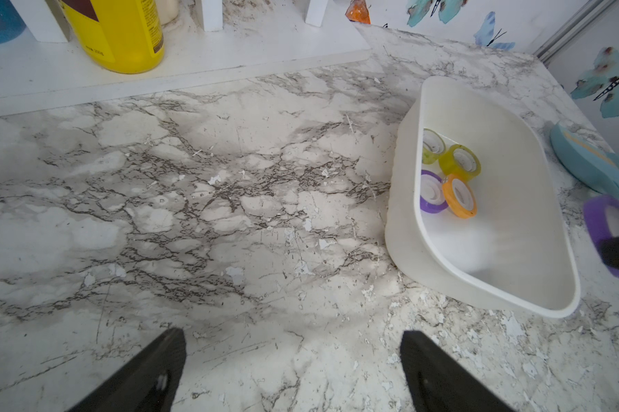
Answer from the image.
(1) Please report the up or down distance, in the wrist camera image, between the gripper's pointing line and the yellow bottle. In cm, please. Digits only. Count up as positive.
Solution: 12.9
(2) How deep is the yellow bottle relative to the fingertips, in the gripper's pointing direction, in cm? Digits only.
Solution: 17.2
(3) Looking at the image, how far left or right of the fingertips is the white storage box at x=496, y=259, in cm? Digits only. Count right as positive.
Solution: 22.4
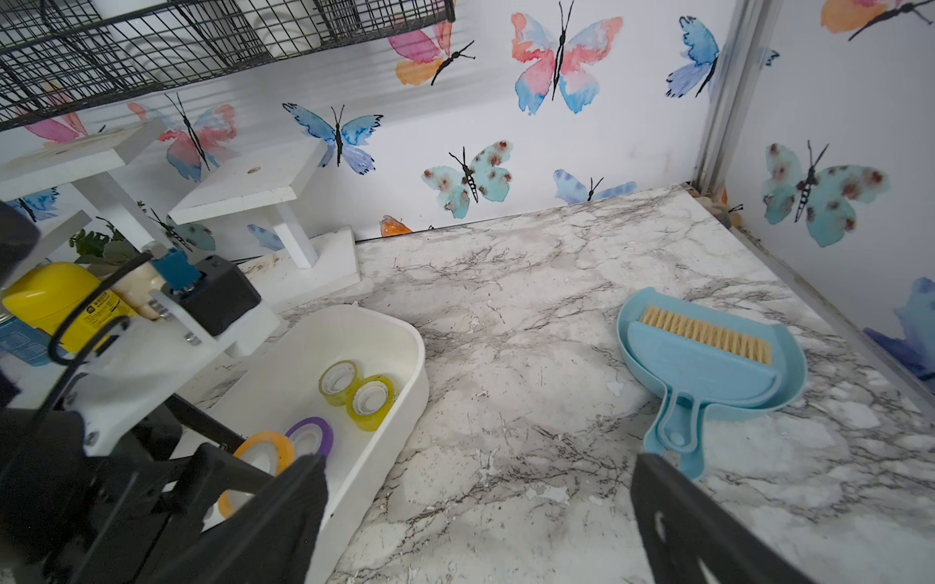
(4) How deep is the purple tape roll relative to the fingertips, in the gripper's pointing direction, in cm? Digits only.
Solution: 16.0
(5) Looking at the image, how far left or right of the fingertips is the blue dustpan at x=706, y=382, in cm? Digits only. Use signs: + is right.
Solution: 19.4
